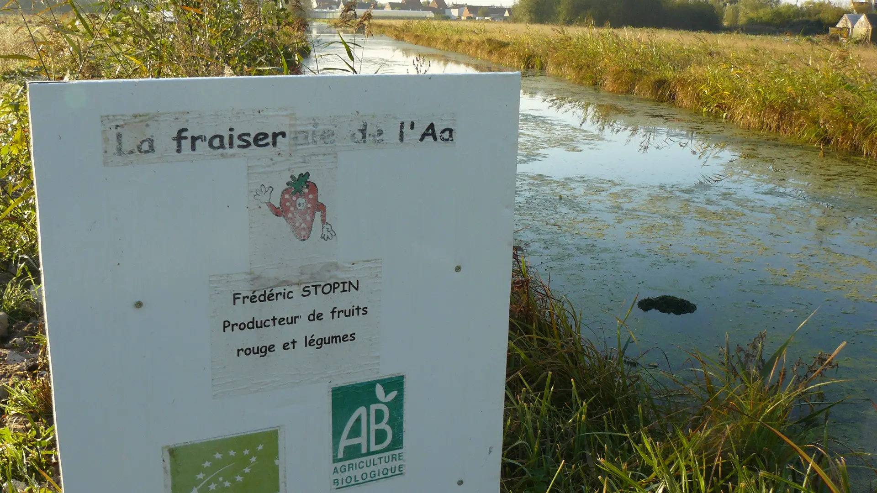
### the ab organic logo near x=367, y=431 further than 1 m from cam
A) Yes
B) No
A

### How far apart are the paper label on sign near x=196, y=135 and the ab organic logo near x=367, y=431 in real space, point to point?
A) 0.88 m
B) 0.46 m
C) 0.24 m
B

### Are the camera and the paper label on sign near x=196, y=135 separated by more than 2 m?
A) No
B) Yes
A

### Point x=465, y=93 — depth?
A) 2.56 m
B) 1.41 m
B

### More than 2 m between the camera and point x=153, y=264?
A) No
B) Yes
A

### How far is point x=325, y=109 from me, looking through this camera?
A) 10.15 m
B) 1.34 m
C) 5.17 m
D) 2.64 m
B

